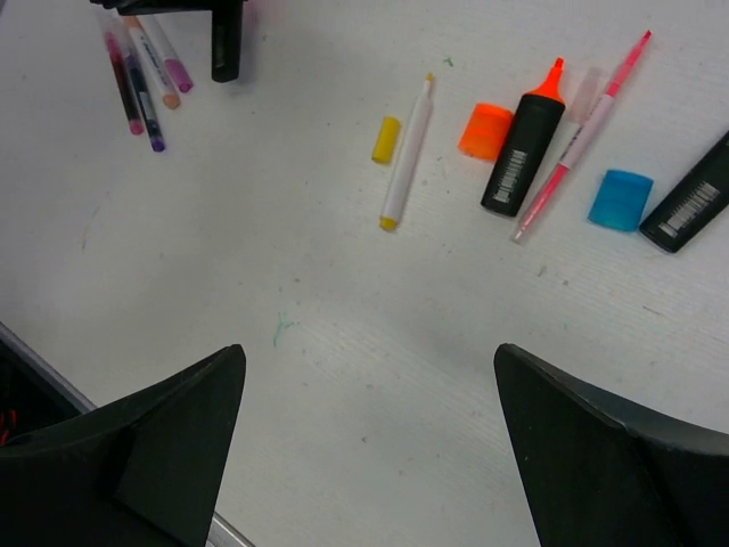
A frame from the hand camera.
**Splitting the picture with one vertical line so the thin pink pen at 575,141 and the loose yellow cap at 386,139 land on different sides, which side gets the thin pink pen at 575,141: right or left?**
Right.

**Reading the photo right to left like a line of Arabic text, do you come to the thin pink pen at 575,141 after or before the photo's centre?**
Before.

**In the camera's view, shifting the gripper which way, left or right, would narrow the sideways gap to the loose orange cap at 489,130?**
Right.

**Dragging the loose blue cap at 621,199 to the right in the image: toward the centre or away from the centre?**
Away from the centre.

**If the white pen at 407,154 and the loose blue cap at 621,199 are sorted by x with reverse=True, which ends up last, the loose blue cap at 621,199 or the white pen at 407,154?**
The white pen.

